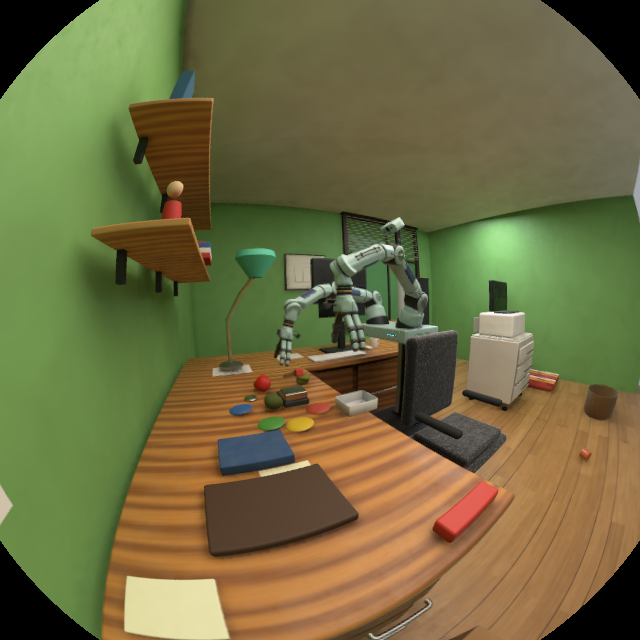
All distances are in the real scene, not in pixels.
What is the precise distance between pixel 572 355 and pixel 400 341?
3371mm

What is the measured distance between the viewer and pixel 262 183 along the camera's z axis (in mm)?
2488

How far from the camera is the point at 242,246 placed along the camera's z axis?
121.03 inches

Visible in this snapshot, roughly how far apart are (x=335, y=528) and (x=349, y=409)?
542 mm

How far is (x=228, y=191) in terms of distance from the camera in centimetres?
257.1

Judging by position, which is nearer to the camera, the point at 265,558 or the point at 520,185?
the point at 265,558

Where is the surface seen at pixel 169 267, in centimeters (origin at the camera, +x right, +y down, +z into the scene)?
(-70.4, -24.6, 92.1)

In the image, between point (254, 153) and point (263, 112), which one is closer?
point (263, 112)

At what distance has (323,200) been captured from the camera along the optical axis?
3.140m

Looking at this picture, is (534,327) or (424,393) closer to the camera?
(424,393)

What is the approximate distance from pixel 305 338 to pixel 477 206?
3.518 m

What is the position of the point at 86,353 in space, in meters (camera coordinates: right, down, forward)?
(-0.617, 0.088, 0.394)

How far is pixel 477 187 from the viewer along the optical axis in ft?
7.399

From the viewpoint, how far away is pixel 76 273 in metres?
0.350

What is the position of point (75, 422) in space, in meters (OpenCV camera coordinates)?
(-0.557, 0.234, 0.284)

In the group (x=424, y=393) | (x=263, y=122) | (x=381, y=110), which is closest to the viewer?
(x=424, y=393)

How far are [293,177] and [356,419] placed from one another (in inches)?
103.60

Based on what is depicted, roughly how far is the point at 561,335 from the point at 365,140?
12.363 feet

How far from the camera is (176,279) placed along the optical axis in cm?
135.7

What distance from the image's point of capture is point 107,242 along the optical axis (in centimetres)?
42.3

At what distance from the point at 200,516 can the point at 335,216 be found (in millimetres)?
3980

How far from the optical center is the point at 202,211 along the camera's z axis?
1.277 metres

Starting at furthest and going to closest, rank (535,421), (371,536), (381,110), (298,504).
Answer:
(535,421) → (381,110) → (298,504) → (371,536)
